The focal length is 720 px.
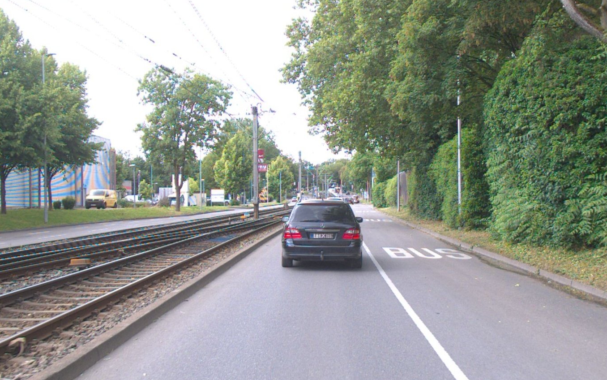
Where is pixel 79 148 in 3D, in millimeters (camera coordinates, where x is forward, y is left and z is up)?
(58814, 18059, 3187)

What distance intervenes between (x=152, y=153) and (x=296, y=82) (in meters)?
33.7

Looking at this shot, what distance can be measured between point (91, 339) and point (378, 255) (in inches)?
508

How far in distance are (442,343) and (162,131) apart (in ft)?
237

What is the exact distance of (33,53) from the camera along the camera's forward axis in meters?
52.0

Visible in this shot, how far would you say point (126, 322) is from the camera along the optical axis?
25.8 ft

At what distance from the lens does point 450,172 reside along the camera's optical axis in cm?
3173

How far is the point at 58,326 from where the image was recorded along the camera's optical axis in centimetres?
804

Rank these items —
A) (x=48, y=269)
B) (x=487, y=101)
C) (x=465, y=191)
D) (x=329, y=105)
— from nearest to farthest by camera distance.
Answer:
(x=48, y=269) → (x=487, y=101) → (x=465, y=191) → (x=329, y=105)

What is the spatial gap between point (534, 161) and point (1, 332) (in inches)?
529

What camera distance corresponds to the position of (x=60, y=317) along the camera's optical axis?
9.33 meters

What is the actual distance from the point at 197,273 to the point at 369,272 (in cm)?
368

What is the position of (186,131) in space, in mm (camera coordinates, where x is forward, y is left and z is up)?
(74358, 11979, 5655)

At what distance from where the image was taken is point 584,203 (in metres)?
16.4

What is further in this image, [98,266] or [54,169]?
[54,169]

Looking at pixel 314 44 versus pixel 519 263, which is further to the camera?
pixel 314 44

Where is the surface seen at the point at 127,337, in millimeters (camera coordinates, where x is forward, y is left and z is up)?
(7499, 1816, -1448)

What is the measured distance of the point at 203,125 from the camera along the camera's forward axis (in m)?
73.2

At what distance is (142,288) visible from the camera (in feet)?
38.5

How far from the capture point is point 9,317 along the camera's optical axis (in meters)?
9.52

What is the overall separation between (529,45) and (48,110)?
126 ft

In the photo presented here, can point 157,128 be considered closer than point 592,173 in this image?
No

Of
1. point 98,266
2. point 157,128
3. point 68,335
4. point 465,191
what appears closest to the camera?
point 68,335
